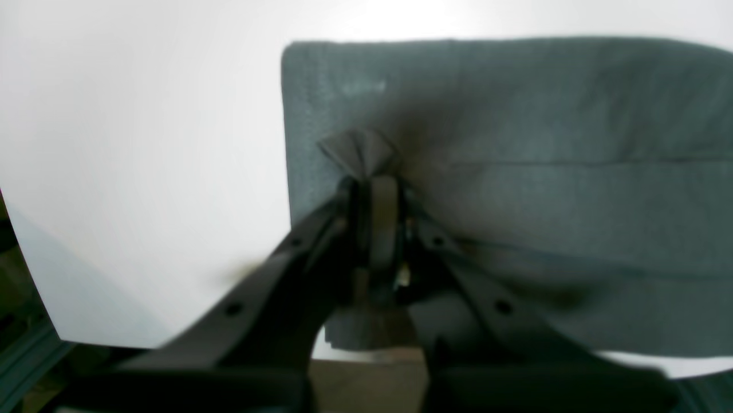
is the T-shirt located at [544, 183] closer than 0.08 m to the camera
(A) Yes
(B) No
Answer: (B)
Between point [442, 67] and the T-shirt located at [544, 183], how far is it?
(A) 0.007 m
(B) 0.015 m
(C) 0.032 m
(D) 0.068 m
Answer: (D)
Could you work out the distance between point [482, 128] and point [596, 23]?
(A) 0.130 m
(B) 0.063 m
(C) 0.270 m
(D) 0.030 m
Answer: (B)
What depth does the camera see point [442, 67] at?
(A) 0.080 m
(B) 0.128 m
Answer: (B)
